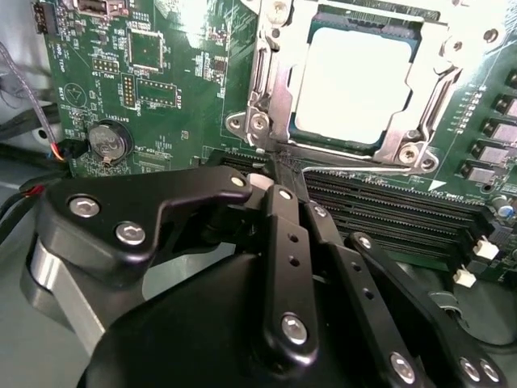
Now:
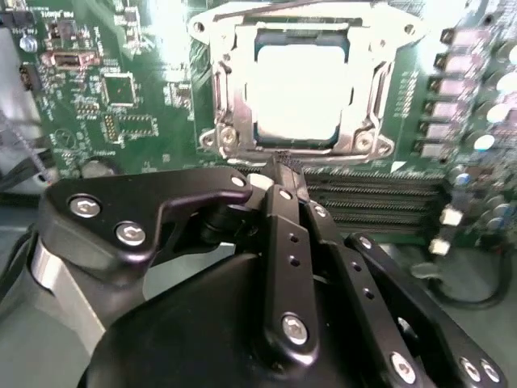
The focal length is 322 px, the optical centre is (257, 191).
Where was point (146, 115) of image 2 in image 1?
[171, 83]
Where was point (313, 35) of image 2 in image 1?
[379, 23]
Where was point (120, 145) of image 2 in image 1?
[136, 112]
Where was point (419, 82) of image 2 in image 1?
[485, 98]
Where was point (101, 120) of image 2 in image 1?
[119, 80]
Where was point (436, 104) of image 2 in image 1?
[499, 125]
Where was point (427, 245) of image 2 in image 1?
[452, 274]
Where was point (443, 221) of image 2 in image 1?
[478, 253]
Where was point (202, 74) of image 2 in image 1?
[243, 48]
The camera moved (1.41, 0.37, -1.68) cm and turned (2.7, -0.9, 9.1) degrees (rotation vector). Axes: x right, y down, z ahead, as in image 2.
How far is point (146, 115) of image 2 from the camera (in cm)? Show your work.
Same point in image 1: (171, 83)
Lens distortion: small
Without the rotation = (171, 83) rotated by (-2.7, 0.9, -9.1) degrees = (163, 114)
Disparity in x = 163 − 146 = 17 px
Pixels from centre = 163 − 257 = -94 px
Depth = (focal length × move right − pixels from centre × move ahead) / disparity = (322 × 1.41 − (-94) × (-1.68)) / 17 = (454.02 − 157.92) / 17 = 296.1 / 17 = 17.4 cm
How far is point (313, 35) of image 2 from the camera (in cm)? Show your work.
Same point in image 1: (379, 23)
Lens distortion: small
Without the rotation = (379, 23) rotated by (-2.7, 0.9, -9.1) degrees = (355, 24)
Disparity in x = 355 − 313 = 42 px
Pixels from centre = 355 − 257 = 98 px
Depth = (focal length × move right − pixels from centre × move ahead) / disparity = (322 × 1.41 − 98 × (-1.68)) / 42 = (454.02 − (-164.64)) / 42 = 618.66 / 42 = 14.7 cm
